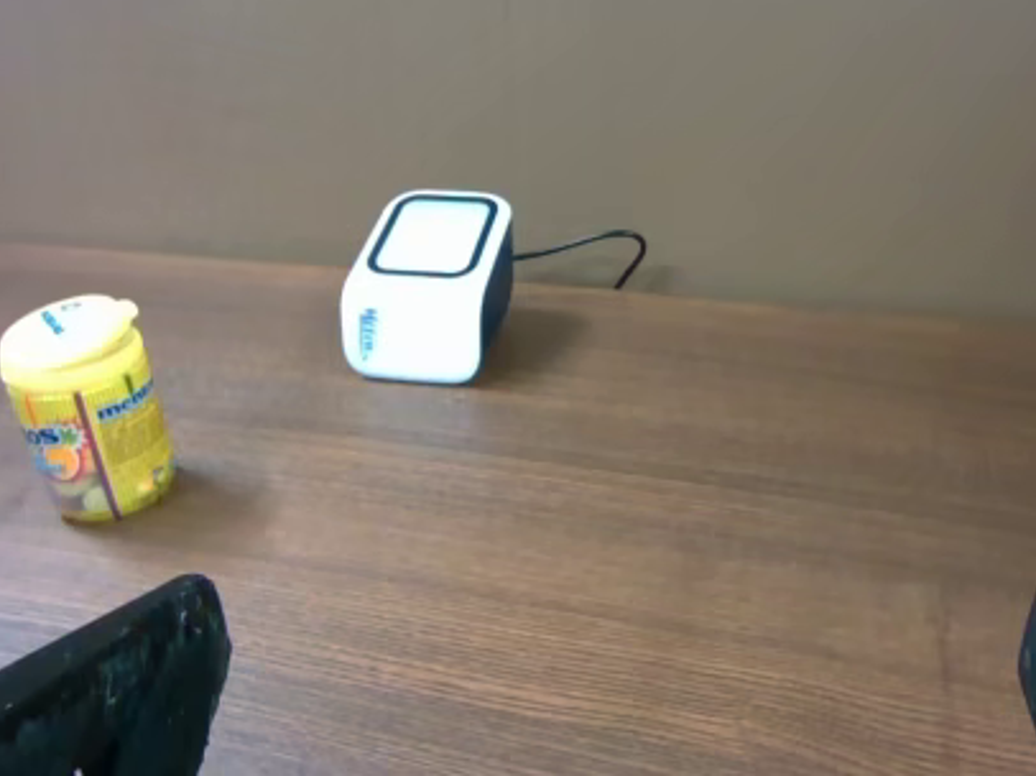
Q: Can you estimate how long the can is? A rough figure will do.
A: 11 centimeters
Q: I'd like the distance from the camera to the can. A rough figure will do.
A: 36 centimeters
